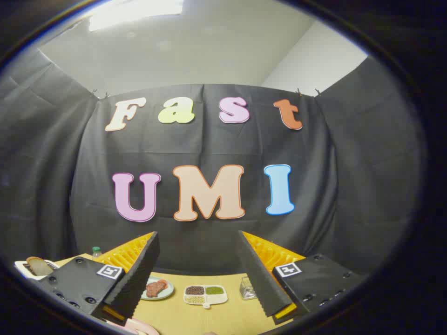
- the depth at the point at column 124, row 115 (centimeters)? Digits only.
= 85.5
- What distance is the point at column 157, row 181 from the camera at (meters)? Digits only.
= 0.719
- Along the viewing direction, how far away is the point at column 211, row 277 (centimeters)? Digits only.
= 52.2
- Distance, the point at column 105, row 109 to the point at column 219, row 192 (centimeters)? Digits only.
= 116.7
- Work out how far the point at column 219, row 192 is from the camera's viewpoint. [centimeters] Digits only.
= 71.8
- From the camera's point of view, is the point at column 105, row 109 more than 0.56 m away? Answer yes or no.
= yes
